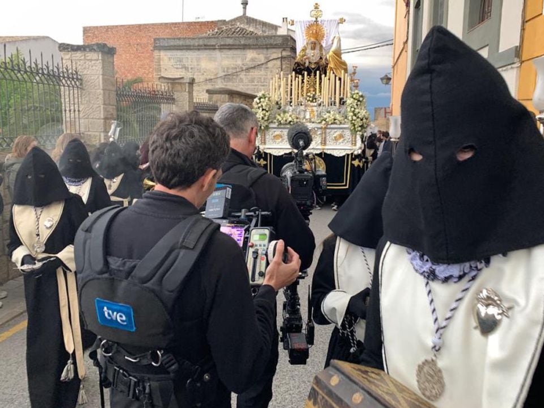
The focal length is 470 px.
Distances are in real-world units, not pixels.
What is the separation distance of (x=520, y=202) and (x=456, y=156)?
0.20m

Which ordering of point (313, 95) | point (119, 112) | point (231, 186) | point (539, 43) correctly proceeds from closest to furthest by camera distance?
1. point (231, 186)
2. point (539, 43)
3. point (119, 112)
4. point (313, 95)

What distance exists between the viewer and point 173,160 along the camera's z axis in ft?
5.48

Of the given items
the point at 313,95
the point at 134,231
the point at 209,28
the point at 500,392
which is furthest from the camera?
the point at 209,28

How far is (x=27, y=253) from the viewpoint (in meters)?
3.05

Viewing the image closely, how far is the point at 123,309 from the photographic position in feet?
5.10

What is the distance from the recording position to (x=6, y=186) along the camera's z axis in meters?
5.85

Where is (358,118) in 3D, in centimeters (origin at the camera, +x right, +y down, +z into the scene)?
(190, -188, 1041)

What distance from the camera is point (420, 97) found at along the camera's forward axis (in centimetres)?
131

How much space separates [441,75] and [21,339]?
4.49 meters

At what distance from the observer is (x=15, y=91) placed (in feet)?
21.0

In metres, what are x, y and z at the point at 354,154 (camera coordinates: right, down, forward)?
(1.84, -1.12, 10.57)

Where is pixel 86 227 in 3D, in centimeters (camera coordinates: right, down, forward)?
(-69, 9, 178)

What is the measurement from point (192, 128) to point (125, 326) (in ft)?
2.36

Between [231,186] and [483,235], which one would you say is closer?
[483,235]

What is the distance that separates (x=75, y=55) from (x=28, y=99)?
183cm

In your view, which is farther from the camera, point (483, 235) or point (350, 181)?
point (350, 181)

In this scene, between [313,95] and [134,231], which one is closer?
[134,231]

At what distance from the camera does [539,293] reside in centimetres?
117

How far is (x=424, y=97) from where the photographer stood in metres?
1.30

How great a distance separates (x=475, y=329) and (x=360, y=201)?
99cm

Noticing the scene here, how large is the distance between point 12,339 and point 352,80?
10190mm

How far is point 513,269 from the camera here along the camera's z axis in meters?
1.24
